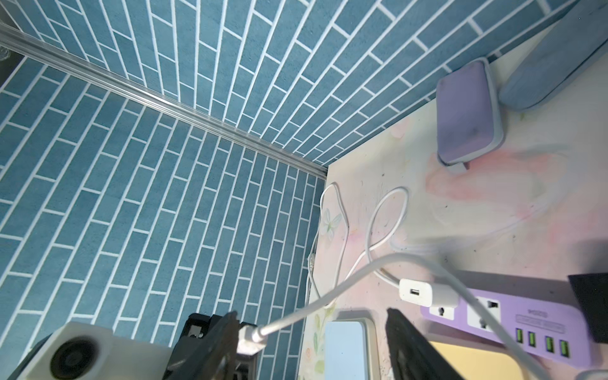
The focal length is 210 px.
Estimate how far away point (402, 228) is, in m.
0.43
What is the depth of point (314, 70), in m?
0.46
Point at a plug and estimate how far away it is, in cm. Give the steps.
Location: (423, 293)
Opposite edges: (427, 306), (430, 282)
Apparent size = √((430 − 427)² + (306 − 282)²) = 24 px
Real size ≈ 2.8 cm
Distance = focal length × real size / apparent size = 210 × 2.8 / 24 = 24.5 cm
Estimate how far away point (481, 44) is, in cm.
35.1
